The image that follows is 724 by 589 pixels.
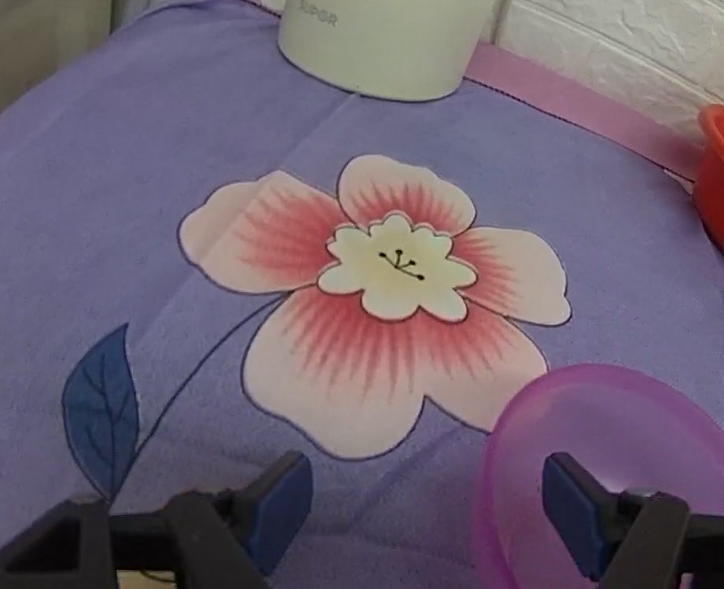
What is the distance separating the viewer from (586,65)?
423 millimetres

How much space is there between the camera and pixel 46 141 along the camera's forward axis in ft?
0.805

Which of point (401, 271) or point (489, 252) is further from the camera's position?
point (489, 252)

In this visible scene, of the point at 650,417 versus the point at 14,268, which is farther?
the point at 14,268

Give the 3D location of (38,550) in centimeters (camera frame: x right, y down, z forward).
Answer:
(-5.1, 3.8, 7.4)

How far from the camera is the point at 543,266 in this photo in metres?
0.268

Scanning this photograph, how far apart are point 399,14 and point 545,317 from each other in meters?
0.190

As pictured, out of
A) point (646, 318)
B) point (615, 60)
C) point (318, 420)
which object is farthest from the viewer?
point (615, 60)

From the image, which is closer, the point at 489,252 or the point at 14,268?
the point at 14,268

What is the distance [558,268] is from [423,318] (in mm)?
86

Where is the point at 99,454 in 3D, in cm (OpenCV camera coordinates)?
(-8.0, 4.6, 15.9)

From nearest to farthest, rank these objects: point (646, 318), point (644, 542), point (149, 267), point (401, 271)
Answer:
point (644, 542)
point (149, 267)
point (401, 271)
point (646, 318)

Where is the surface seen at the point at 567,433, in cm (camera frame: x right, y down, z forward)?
(6.4, 4.4, 17.3)

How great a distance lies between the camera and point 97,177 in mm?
236

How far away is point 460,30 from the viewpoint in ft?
1.081

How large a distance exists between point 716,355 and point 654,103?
260mm

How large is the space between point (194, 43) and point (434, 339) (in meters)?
0.252

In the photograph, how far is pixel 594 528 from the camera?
0.102 meters

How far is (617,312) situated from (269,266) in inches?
6.36

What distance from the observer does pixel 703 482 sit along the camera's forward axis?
161 mm

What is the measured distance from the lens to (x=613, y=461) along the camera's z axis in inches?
6.92

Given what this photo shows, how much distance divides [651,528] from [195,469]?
0.128 metres

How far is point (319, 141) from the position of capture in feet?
0.956
